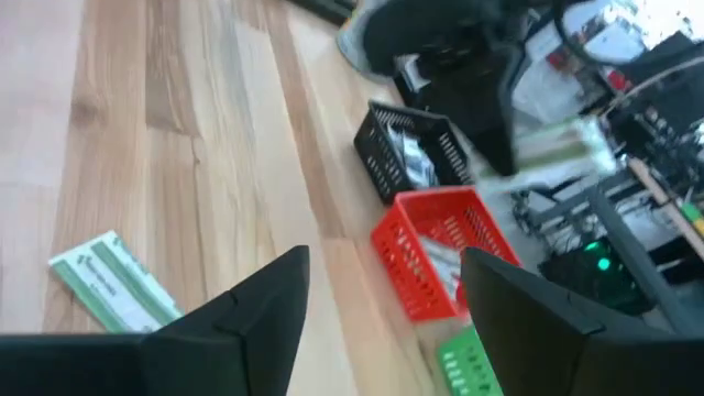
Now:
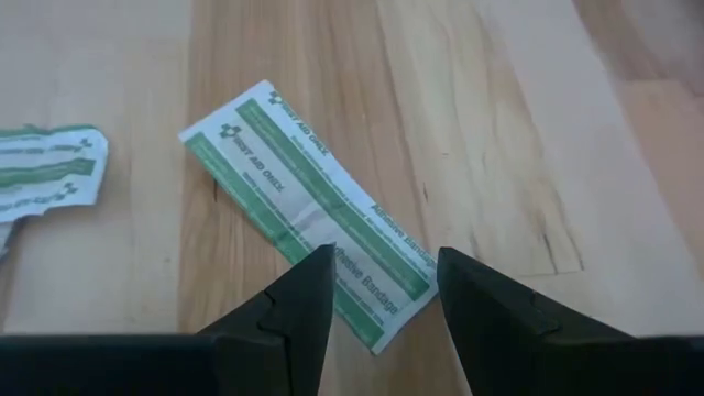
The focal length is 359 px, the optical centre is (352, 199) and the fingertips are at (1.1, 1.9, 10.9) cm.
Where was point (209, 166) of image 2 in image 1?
[67, 280]
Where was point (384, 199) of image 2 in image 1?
[185, 301]
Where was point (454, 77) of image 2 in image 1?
[235, 231]
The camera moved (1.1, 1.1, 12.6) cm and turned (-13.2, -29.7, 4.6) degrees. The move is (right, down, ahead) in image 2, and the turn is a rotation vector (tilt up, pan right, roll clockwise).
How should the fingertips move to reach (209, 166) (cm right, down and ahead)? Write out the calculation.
In image 1: (67, 280)
Lens distortion: small
Corrected for the turn = (67, 280) rotated by (13.2, 29.7, -4.6) degrees = (303, 198)
Shift in x = 303 - 209 = 94 px
Pixels from centre = 303 - 352 = -49 px
Depth = (focal length × move right - pixels from centre × move ahead) / shift = (359 × 1.1 - (-49) × 12.6) / 94 = (394.9 - (-617.4)) / 94 = 1012.3 / 94 = 10.8 cm
Right of the camera = (x - centre x) × depth / focal length = (209 - 352) × 10.8 / 359 = -4.3 cm
Down from the camera = (y - centre y) × depth / focal length = (166 - 199) × 10.8 / 359 = -1.0 cm
Offset = (right, down, depth) - fingertips = (-4.3, -1.0, 10.8) - (1.1, 1.9, 10.9) = (-5.4, -2.9, -0.1) cm
Between the fingers? no
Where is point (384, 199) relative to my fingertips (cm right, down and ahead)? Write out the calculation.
In image 1: (185, 301)
Lens distortion: small, but there's too little parallax to triangulate reliably
Estimated depth ≈ 11.8 cm
Right of the camera = (x - centre x) × depth / focal length = (384 - 352) × 11.8 / 359 = 1.1 cm
Down from the camera = (y - centre y) × depth / focal length = (199 - 199) × 11.8 / 359 = 0.0 cm
Offset = (right, down, depth) - fingertips = (1.1, 0.0, 11.8) - (1.1, 1.9, 10.9) = (0.0, -1.9, 0.9) cm
Between the fingers? maybe
